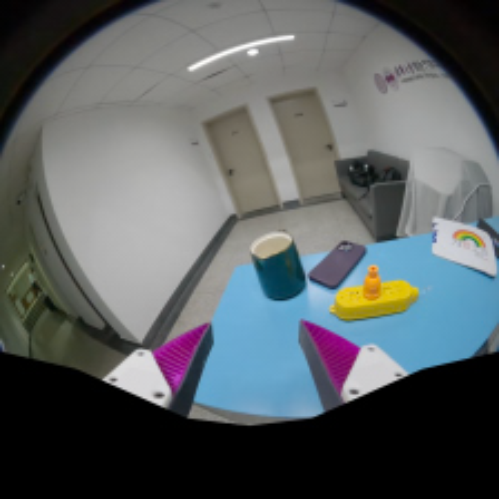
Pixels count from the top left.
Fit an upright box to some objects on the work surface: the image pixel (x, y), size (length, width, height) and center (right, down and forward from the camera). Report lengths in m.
- yellow plastic toy: [375, 297]; [0.177, 0.049, 0.068]; [0.223, 0.080, 0.271] m

